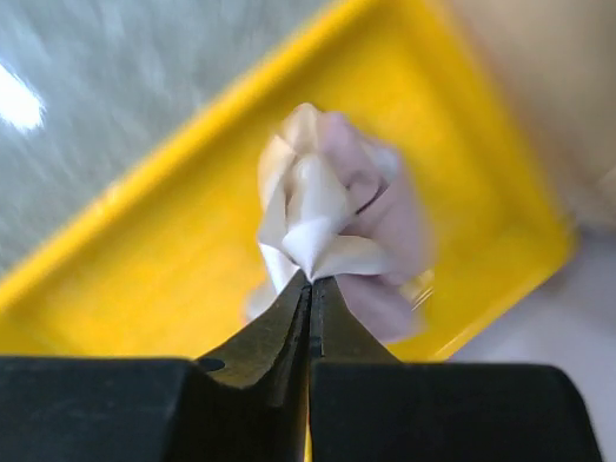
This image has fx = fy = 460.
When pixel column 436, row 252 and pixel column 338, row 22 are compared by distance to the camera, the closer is pixel column 338, row 22.
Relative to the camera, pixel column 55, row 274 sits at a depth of 0.313 m.
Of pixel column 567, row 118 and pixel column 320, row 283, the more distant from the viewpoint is pixel column 567, row 118.
